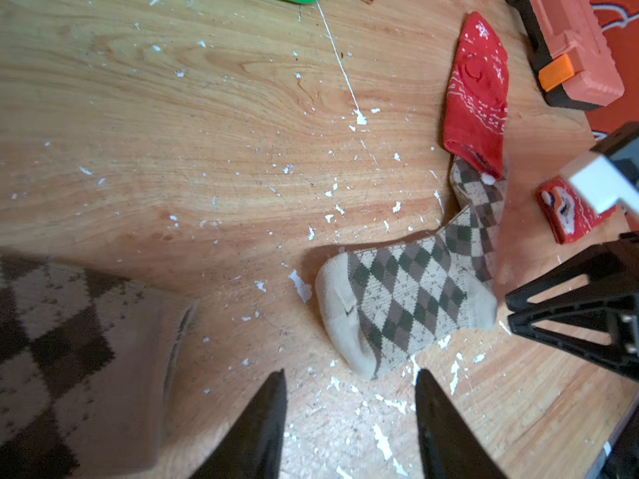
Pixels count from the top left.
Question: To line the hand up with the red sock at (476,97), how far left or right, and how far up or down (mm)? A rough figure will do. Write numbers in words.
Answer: right one hundred forty-five millimetres / up seventy-eight millimetres

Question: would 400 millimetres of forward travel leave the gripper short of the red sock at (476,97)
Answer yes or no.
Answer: no

